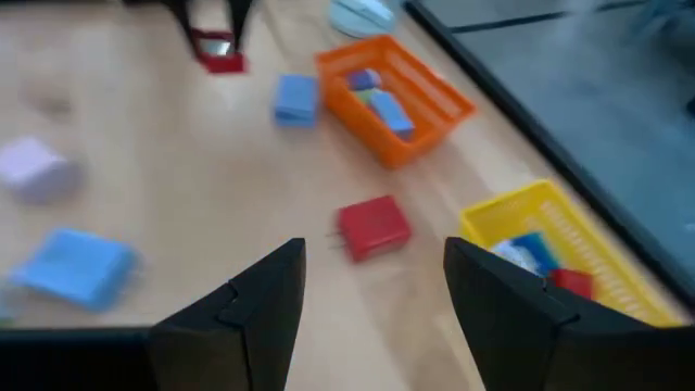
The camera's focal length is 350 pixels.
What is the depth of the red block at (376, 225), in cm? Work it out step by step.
Actual size: about 5.8 cm
Endpoints: (343, 237), (404, 216)
Apparent size = sqrt((404 - 343)^2 + (237 - 216)^2) = 65 px
Distance = focal length * actual size / apparent size = 350 * 5.8 / 65 = 31.2 cm
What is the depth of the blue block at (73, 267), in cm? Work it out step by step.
Actual size: about 4.7 cm
Endpoints: (63, 297), (86, 233)
Apparent size = sqrt((86 - 63)^2 + (297 - 233)^2) = 68 px
Distance = focal length * actual size / apparent size = 350 * 4.7 / 68 = 24.2 cm
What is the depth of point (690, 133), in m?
2.031
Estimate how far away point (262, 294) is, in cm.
6.9
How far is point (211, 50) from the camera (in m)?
0.300
